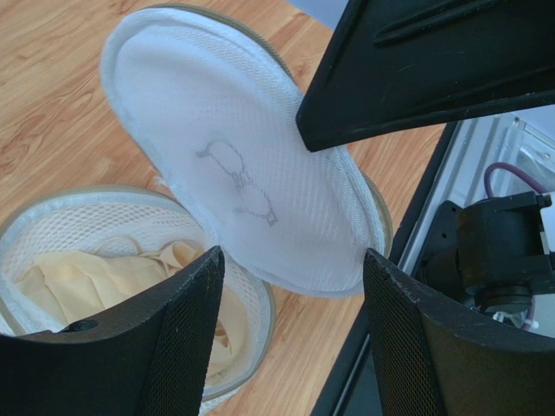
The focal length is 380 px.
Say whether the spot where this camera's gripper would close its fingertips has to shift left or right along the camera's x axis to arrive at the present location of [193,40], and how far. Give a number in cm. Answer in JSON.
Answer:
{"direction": "left", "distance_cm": 3.2}

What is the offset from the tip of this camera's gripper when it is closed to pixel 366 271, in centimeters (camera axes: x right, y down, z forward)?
(2.7, 0.3, -1.3)

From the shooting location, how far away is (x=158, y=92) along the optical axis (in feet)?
0.458

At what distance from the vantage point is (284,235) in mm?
157

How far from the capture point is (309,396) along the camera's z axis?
333mm

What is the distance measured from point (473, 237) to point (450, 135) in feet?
0.847

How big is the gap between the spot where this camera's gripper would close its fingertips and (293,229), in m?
0.012

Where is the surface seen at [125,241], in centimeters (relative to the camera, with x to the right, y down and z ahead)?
(-11.9, 2.7, 30.0)

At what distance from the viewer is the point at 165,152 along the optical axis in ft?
0.541

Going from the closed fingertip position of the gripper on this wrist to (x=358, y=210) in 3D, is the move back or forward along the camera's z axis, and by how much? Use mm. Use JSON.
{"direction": "back", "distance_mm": 19}

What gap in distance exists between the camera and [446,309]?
8.7cm

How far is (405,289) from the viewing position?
0.101m

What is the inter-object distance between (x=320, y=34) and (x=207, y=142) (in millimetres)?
449

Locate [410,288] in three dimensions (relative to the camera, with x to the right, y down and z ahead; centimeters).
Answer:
(3.7, 2.3, 10.3)

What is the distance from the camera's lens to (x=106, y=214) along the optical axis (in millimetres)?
281

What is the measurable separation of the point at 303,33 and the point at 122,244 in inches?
15.13

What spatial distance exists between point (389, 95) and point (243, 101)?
0.048 meters

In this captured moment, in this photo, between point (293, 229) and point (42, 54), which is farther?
point (42, 54)

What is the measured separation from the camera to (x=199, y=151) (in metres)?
0.153

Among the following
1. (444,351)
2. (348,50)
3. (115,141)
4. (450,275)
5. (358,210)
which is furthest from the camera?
(115,141)

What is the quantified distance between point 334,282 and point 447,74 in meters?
0.095

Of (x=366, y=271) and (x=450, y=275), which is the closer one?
(x=366, y=271)

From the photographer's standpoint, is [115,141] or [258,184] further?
[115,141]

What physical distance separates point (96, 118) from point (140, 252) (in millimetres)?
175

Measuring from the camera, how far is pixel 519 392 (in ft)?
0.158

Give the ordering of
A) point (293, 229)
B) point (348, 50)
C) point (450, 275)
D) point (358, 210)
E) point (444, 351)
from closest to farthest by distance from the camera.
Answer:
1. point (444, 351)
2. point (348, 50)
3. point (358, 210)
4. point (293, 229)
5. point (450, 275)

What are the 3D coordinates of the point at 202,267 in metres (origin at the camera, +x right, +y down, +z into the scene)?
(-0.024, 0.019, 0.122)
